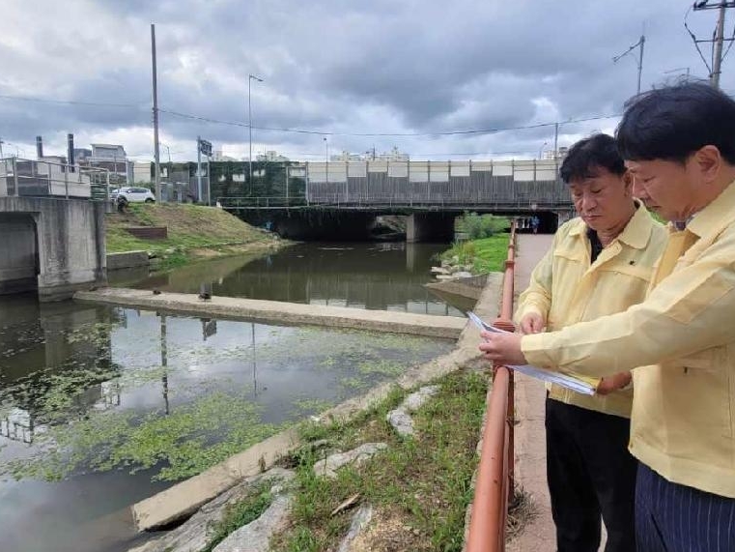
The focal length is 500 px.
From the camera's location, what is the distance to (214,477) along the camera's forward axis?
428 cm

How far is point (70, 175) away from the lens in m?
13.6

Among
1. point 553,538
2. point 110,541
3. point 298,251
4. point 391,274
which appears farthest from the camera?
point 298,251

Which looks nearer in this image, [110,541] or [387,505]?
[387,505]

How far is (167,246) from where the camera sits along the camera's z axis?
2153 cm

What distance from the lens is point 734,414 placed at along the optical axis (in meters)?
0.98

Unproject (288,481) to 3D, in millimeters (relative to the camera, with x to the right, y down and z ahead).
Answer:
(-556, 1435, 3566)

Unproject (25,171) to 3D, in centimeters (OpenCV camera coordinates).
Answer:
(-873, -267, 1264)

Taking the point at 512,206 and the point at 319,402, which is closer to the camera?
the point at 319,402

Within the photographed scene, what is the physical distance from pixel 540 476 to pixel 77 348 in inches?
329

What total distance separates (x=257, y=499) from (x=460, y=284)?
1114cm

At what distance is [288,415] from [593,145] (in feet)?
15.8

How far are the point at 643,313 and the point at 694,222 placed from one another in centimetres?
24

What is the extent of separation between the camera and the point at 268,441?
4.73m

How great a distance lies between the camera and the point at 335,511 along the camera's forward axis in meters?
2.95

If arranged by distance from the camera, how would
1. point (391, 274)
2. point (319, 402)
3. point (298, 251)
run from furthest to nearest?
point (298, 251) → point (391, 274) → point (319, 402)

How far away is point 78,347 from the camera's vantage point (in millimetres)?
8811

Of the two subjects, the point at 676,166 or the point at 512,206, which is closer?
the point at 676,166

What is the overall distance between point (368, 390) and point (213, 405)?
1891 millimetres

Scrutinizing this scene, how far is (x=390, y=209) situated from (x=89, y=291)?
22576mm

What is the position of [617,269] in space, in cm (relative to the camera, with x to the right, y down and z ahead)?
(82, -2, 166)

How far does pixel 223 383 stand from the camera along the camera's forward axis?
6.81 m

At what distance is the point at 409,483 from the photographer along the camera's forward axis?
120 inches
